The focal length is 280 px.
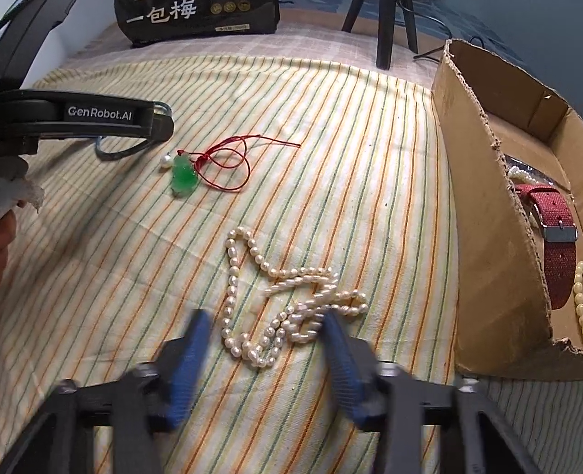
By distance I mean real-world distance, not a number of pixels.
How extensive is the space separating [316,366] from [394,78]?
0.256 metres

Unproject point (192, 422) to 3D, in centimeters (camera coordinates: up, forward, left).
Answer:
(-7.7, 9.4, 4.0)

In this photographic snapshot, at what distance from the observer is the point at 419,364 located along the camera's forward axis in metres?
0.108

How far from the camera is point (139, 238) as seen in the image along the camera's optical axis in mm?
139

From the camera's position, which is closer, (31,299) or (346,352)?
(346,352)

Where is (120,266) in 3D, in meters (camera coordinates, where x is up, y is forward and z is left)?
(-0.016, 0.130, 0.090)

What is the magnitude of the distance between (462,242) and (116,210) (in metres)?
0.201

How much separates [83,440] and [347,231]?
141 mm

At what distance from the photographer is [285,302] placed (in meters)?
0.123

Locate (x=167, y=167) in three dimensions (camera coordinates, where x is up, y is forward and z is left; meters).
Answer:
(0.046, 0.167, 0.080)

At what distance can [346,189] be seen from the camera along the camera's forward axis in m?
0.158

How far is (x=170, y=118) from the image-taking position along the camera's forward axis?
0.181 meters

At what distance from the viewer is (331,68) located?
0.763ft

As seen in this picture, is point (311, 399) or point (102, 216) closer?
point (311, 399)

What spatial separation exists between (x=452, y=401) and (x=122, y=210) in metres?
0.184

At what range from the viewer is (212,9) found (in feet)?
0.914

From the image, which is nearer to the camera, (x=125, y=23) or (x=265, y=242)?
(x=265, y=242)

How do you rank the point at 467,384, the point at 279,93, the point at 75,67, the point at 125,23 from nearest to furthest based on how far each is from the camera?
1. the point at 467,384
2. the point at 279,93
3. the point at 125,23
4. the point at 75,67

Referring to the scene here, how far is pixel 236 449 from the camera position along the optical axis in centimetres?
8.9

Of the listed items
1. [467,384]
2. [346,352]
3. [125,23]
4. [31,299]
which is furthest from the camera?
[125,23]

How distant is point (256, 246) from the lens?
0.447 ft

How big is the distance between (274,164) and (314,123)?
0.054m

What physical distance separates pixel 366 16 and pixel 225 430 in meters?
0.682
